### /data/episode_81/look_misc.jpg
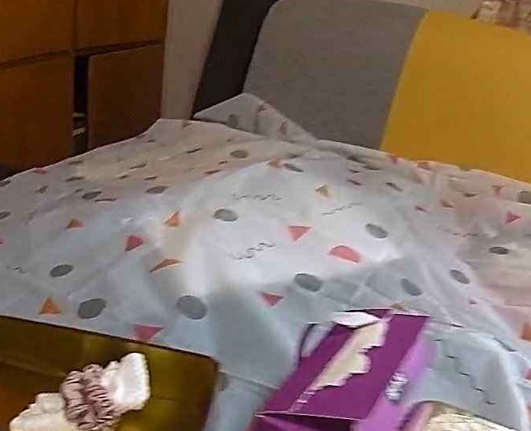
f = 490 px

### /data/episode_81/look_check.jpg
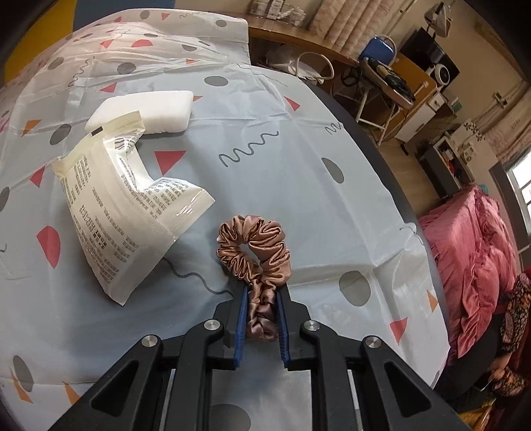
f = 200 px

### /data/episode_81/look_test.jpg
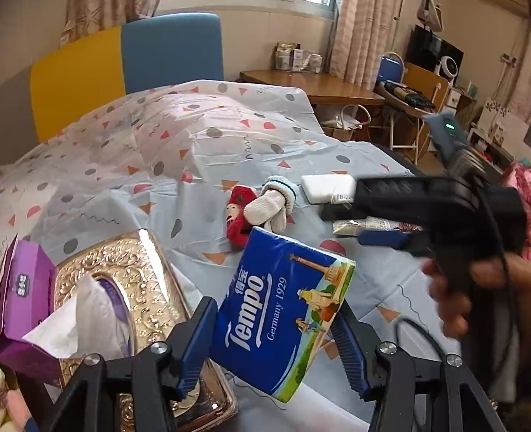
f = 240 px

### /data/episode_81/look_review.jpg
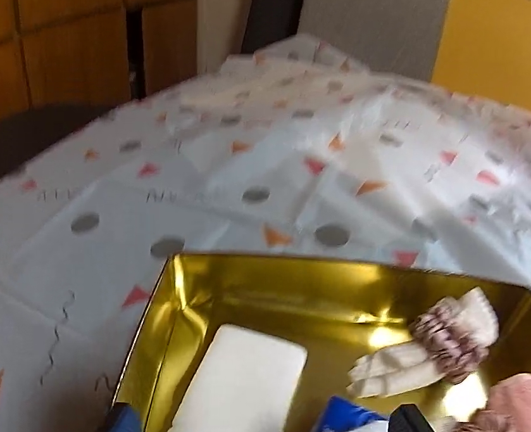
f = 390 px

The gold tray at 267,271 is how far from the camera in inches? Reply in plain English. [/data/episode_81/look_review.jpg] 10.4 in from the camera.
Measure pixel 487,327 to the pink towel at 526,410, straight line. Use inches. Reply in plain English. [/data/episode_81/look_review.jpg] That's roughly 2.5 in.
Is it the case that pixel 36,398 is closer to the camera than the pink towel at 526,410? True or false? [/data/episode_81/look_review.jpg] false
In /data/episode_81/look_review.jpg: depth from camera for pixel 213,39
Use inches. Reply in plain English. 55.4 in from the camera.
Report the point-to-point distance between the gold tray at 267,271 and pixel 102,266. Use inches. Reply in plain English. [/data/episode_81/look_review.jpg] Around 6.0 in, point to point.
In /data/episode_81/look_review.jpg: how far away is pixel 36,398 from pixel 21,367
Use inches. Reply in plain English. I'd say 1.3 in.
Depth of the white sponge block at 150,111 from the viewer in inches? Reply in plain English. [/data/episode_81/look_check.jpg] Looks like 5.2 in.
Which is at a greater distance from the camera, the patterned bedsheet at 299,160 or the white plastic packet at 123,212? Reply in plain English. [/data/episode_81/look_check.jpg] The patterned bedsheet is the more distant one.
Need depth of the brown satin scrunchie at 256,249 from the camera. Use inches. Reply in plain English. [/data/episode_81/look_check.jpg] 4.3 in.
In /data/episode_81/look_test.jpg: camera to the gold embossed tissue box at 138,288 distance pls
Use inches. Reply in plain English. The depth is 5.9 in.
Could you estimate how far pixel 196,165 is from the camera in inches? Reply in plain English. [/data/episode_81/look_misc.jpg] I'd say 32.8 in.
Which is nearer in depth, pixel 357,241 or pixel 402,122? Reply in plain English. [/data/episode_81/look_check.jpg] Pixel 357,241 sits closer.
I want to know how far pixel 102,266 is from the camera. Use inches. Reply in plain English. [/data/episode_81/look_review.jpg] Depth: 12.5 in.
